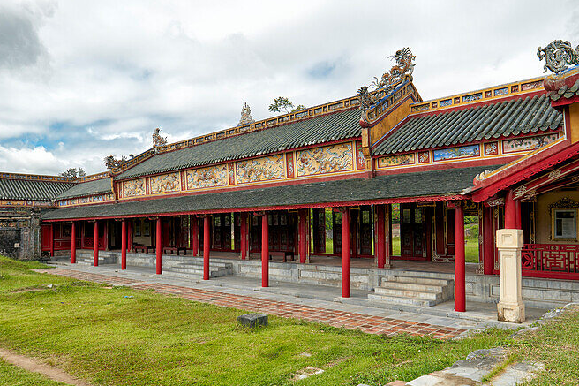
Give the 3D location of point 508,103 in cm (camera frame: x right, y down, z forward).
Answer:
(758, -304, 1457)

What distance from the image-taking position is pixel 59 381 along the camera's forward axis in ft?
20.6

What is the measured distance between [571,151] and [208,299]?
10401 mm

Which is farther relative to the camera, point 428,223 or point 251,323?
point 428,223

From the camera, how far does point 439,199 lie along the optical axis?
10.3m

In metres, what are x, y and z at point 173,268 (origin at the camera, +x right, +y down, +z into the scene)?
(-5.74, 3.81, 20.78)

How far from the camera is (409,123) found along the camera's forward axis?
1676 centimetres

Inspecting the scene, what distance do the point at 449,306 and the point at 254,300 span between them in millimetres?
5632

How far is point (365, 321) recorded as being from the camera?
32.3 feet

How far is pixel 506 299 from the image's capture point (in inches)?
349

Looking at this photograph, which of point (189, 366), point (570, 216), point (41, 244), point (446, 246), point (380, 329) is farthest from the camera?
point (41, 244)

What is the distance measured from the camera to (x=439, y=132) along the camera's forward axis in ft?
47.5

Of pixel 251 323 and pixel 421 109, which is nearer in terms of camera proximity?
pixel 251 323

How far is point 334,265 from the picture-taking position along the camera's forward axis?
16.3 m

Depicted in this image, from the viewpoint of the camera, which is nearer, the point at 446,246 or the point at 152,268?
the point at 446,246

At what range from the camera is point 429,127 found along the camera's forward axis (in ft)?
50.6

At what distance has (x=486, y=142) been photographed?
1272 centimetres

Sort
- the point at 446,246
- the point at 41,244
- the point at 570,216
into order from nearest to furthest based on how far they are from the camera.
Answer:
the point at 570,216 < the point at 446,246 < the point at 41,244

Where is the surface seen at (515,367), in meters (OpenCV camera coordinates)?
(2.56, 1.98, 4.63)

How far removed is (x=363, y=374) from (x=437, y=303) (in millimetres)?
6145

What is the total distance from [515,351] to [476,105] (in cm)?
1227

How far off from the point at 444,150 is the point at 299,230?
6745 millimetres

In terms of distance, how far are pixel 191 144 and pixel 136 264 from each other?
8239 mm
